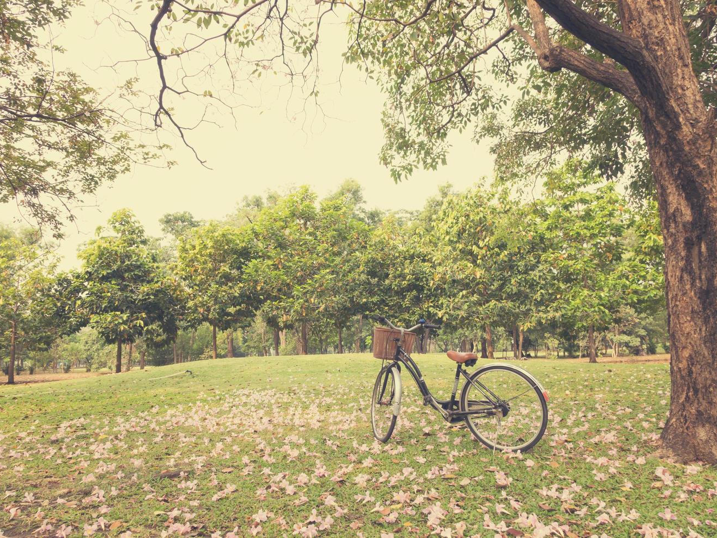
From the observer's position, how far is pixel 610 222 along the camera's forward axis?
20.5 metres

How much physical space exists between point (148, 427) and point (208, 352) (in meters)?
39.1

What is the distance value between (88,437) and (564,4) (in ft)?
29.6

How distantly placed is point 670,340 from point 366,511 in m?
3.94

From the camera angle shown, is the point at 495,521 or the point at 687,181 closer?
the point at 495,521

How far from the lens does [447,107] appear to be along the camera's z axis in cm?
975

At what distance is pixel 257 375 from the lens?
13999 millimetres

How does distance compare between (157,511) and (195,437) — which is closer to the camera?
(157,511)

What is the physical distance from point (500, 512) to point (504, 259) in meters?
19.7

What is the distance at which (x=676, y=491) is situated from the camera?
370cm

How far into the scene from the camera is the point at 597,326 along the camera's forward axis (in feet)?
70.0

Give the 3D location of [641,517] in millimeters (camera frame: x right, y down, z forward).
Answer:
(2276, 1999, 3318)

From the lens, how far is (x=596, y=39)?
14.6ft

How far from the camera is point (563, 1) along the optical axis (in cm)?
427

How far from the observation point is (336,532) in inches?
131

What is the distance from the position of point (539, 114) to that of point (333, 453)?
34.1ft

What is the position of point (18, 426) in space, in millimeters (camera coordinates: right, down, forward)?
(-6572, 3039, 7656)

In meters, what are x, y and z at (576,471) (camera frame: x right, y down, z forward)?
(2.27, 2.12, 4.29)

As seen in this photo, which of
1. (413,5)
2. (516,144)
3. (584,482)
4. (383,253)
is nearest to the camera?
(584,482)

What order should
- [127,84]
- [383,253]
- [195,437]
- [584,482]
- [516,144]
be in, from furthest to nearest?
[383,253] > [516,144] > [127,84] > [195,437] > [584,482]

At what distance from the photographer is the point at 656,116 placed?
4.48m

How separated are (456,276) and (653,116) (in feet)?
59.6

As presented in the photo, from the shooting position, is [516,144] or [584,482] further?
[516,144]
